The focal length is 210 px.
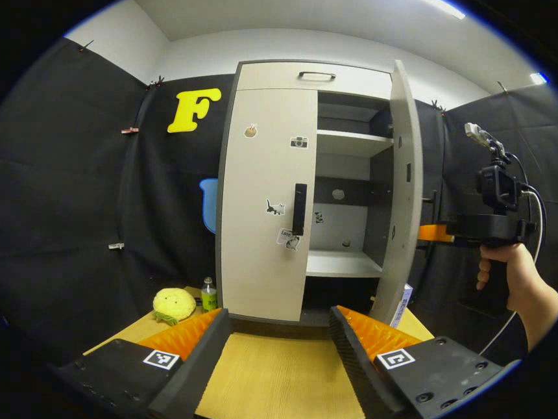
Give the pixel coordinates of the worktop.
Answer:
[280,379]

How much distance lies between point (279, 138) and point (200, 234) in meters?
0.713

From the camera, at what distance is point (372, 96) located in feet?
1.681

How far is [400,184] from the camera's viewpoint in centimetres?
45.8

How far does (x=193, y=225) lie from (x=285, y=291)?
2.125 feet

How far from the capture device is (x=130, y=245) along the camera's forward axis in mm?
949

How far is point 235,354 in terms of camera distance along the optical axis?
20.90 inches

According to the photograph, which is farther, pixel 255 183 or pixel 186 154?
pixel 186 154

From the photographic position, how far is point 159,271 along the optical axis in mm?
1020

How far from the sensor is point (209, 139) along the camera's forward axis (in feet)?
3.167

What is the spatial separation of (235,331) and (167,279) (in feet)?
1.989

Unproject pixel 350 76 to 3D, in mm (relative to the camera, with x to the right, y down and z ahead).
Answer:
(230, -493, 516)

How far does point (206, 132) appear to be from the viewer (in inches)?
37.94

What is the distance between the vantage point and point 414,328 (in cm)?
59.5

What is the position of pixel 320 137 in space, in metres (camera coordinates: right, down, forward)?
(0.129, -0.257, 0.608)

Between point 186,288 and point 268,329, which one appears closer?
point 268,329

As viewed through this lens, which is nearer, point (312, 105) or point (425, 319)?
point (312, 105)

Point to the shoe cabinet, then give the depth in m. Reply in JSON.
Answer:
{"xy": [313, 78], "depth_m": 0.531}

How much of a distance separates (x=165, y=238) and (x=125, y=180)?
0.436 m
